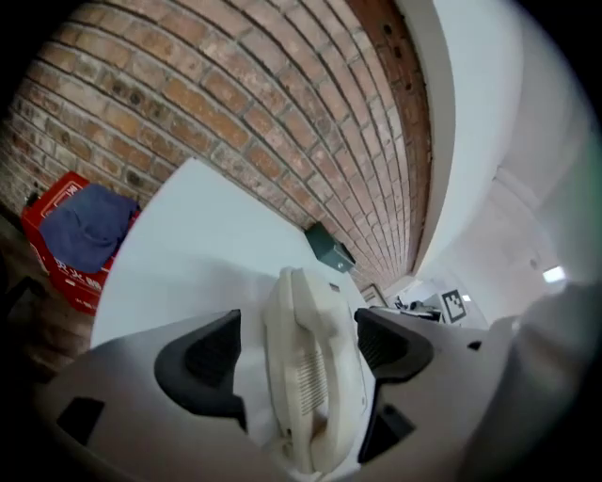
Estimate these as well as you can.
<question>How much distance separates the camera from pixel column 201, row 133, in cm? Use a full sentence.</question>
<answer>The depth of pixel column 201, row 133 is 23.2 cm.</answer>
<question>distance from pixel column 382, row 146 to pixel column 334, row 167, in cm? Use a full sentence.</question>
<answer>The vector from pixel column 382, row 146 to pixel column 334, row 167 has a length of 20.5 cm.</answer>
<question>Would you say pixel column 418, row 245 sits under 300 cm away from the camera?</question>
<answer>Yes.</answer>
